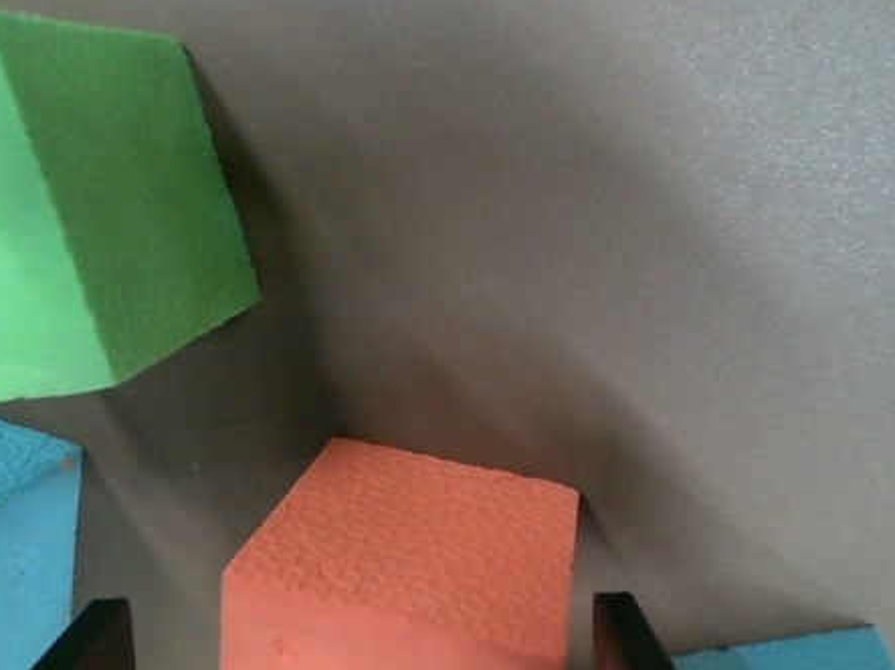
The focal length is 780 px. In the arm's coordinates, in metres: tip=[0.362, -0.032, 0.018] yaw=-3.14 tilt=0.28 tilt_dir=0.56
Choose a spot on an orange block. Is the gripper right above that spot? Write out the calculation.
Orange block: pixel (392, 650)
Where the gripper would land: (365, 604)
Error right in the image ≈ 0.015 m
Error up in the image ≈ 0.017 m (measured parallel to the ground, though from here the point appears below the landing spot)
Image right, in the arm's axes = (cos(yaw), sin(yaw)) = (cos(-3.14), sin(-3.14)) = (-1.000, -0.002)
Image up, in the arm's axes = (-sin(yaw), cos(yaw)) = (0.002, -1.000)
Move = error right × image right + error up × image up = 0.015 × (-1.000, -0.002) + 0.017 × (0.002, -1.000) = (-0.015, -0.017) m
Goal = tip + move = (0.362, -0.032) + (-0.015, -0.017) = (0.347, -0.049) m
Length of the move = √((-0.015)² + (-0.017)²) = 0.023 m
Lined up (within 0.02 m)? 0.023 ≥ 0.02, so no
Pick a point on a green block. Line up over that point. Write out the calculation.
Green block: pixel (1, 216)
Where the gripper would land: (365, 604)
Error right in the image ≈ -0.047 m
Error up in the image ≈ 0.085 m
Image right, in the arm's axes = (cos(yaw), sin(yaw)) = (cos(-3.14), sin(-3.14)) = (-1.000, -0.002)
Image up, in the arm's axes = (-sin(yaw), cos(yaw)) = (0.002, -1.000)
Move = error right × image right + error up × image up = -0.047 × (-1.000, -0.002) + 0.085 × (0.002, -1.000) = (0.047, -0.085) m
Goal = tip + move = (0.362, -0.032) + (0.047, -0.085) = (0.409, -0.117) m
Length of the move = √(0.047² + (-0.085)²) = 0.097 m
Lined up already (within 0.02 m)? 0.097 ≥ 0.02, so no
